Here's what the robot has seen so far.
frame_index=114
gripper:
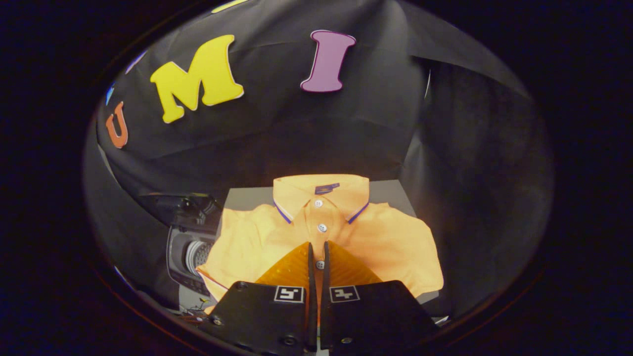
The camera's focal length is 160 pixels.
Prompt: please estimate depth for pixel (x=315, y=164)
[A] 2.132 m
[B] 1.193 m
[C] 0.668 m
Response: C

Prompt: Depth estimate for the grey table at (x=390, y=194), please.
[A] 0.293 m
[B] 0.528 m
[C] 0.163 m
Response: A

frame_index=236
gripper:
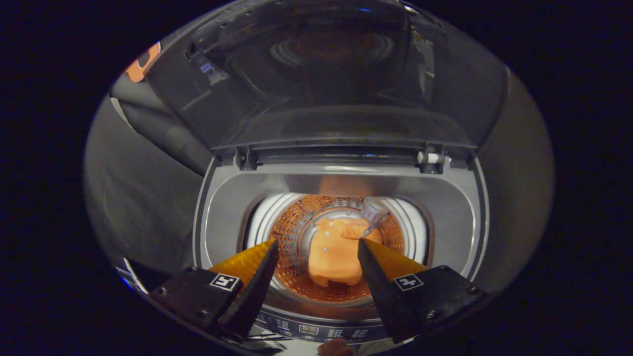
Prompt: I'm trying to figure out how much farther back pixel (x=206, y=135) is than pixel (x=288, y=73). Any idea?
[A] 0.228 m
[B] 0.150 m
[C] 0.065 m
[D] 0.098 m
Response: C

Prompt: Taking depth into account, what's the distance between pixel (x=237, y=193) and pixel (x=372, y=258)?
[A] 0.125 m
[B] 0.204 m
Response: B

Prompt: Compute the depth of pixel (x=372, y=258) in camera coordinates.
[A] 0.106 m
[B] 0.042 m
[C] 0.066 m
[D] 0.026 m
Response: A

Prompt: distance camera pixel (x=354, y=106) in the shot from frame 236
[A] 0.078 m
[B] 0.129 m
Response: B

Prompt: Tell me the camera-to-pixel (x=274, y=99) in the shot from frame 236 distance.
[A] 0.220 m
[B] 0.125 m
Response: B

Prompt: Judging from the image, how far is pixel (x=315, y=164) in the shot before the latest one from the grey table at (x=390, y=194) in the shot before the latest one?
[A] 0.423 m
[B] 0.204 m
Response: A

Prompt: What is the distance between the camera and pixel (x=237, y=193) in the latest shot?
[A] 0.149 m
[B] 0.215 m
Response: B

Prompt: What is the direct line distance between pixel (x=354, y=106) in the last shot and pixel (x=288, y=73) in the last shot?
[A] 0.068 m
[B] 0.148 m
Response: A

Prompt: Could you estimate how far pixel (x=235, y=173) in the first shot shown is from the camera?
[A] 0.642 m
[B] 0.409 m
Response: A

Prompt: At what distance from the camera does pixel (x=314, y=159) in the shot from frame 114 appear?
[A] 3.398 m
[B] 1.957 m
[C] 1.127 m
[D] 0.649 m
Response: D

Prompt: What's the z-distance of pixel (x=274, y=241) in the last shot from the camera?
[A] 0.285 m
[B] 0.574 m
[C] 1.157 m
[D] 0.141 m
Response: D

